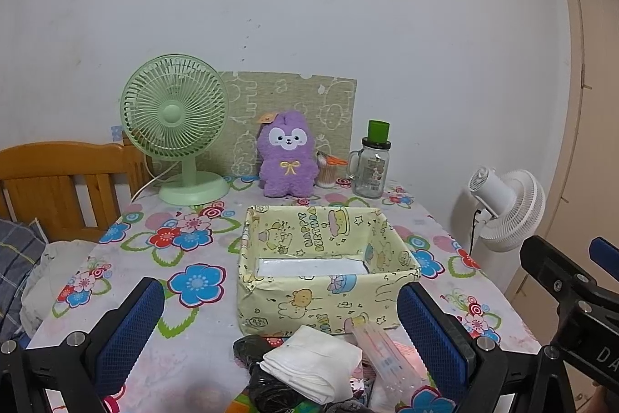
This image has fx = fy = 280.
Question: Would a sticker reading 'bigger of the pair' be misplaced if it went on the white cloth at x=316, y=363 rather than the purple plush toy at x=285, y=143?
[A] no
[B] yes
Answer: B

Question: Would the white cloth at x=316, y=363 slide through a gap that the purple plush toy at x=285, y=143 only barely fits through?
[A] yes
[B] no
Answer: A

